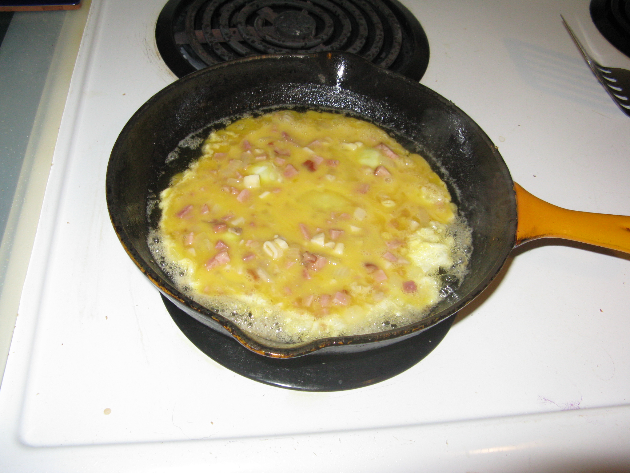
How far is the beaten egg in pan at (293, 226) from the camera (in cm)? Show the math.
Edge pixels: (154, 239), (469, 238)
Physical size: about 18.6 cm
Size in the image = sqrt((469 - 154)^2 + (239 - 238)^2) = 315 px
Focal length: about 600 px
Depth = focal length * physical size / size in the image = 600 * 18.6 / 315 = 35.4 cm
